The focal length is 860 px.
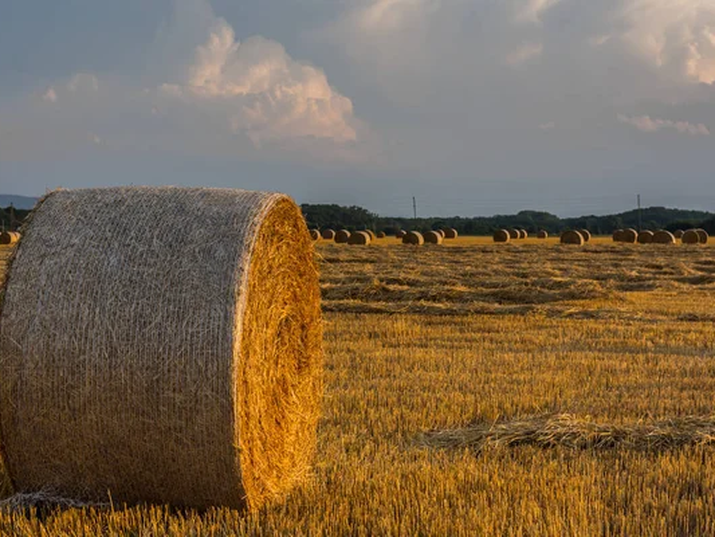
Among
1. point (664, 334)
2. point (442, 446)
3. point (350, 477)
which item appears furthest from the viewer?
point (664, 334)

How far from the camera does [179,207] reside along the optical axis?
18.0ft

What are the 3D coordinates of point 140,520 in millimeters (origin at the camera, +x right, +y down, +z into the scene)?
(-1260, 1459, 4985)

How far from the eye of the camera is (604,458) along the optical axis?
648cm

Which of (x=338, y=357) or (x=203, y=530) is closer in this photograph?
(x=203, y=530)

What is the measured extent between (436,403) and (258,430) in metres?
2.96

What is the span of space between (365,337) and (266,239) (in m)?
7.02

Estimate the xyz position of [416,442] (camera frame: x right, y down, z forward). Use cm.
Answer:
(47, 139, 689)

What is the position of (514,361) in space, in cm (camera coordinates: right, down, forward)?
(192, 114, 1055)

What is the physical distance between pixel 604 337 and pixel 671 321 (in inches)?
118

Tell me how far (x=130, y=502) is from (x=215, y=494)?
1.93ft

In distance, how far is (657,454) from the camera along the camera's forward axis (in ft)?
21.6

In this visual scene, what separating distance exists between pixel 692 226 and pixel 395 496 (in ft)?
228

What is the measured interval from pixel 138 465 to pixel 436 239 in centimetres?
4201

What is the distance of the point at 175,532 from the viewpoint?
15.7 ft

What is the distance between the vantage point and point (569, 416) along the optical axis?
7266 mm

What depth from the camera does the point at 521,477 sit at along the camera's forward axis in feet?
19.0

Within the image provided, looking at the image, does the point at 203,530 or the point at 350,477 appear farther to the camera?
the point at 350,477

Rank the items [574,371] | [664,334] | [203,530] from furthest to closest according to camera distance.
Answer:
[664,334], [574,371], [203,530]

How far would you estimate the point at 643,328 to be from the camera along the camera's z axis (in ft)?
45.4

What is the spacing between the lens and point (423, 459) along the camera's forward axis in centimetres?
627

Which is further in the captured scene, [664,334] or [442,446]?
[664,334]

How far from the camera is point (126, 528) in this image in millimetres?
4911
